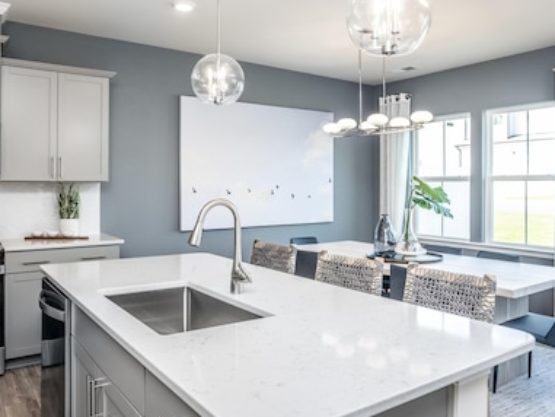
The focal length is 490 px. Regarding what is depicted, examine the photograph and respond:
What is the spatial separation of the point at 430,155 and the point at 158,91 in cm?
340

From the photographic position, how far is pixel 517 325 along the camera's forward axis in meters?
3.15

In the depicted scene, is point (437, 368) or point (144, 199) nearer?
point (437, 368)

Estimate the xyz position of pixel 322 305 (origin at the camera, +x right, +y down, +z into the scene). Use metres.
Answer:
(0.18, 0.38, 1.94)

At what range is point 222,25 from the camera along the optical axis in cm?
422

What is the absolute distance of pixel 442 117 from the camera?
19.2 ft

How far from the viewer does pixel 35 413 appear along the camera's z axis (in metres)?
3.12

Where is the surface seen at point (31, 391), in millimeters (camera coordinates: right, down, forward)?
(-1664, 1237, 3448)

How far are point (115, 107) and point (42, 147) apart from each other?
87cm

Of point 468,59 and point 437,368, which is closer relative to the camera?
point 437,368

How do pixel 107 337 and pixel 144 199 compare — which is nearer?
pixel 107 337

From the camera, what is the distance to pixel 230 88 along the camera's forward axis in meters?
2.84

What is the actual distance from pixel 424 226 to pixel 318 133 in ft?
5.93

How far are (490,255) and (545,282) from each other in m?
1.33

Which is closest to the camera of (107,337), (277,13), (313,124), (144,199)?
(107,337)

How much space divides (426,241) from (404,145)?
124cm

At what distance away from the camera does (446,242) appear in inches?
232

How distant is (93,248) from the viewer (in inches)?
161

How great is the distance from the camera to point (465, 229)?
5.75m

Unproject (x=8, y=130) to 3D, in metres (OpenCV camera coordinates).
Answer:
(-2.12, -0.62, 3.96)

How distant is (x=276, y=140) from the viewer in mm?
5719

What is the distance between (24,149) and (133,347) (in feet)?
10.4

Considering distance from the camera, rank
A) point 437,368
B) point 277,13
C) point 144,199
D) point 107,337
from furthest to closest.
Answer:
point 144,199 → point 277,13 → point 107,337 → point 437,368
